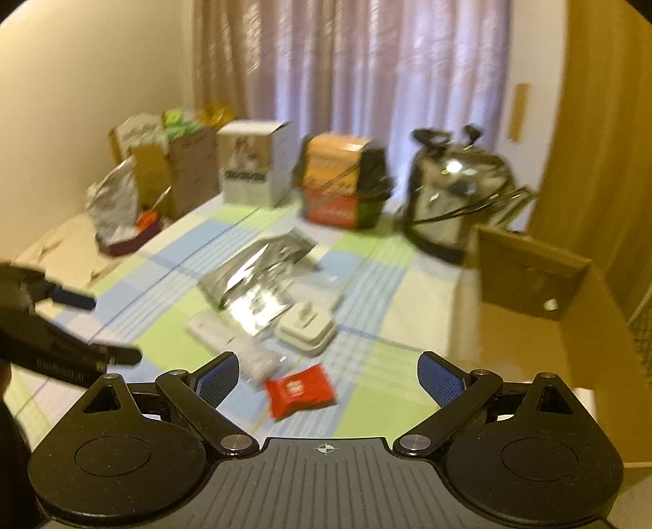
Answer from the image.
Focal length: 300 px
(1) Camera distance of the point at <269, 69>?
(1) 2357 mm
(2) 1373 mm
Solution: 2
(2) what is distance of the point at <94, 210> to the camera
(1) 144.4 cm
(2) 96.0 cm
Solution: 2
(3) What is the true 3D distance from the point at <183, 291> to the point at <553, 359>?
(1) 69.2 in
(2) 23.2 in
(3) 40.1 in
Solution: 2
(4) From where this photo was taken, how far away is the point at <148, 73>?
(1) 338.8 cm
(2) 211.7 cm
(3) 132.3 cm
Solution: 3
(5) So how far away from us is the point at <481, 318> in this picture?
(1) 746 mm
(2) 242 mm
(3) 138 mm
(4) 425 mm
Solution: 4
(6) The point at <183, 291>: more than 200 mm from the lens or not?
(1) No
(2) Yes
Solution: 2
